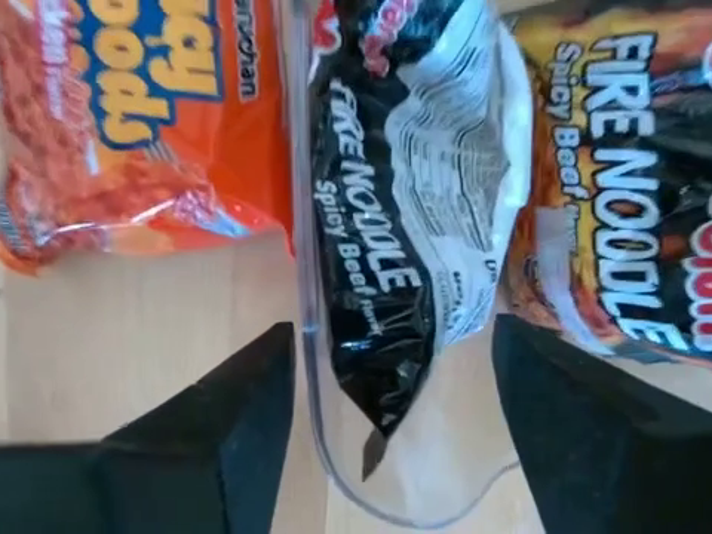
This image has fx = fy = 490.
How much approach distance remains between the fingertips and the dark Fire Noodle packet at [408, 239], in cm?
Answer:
3.3 centimetres
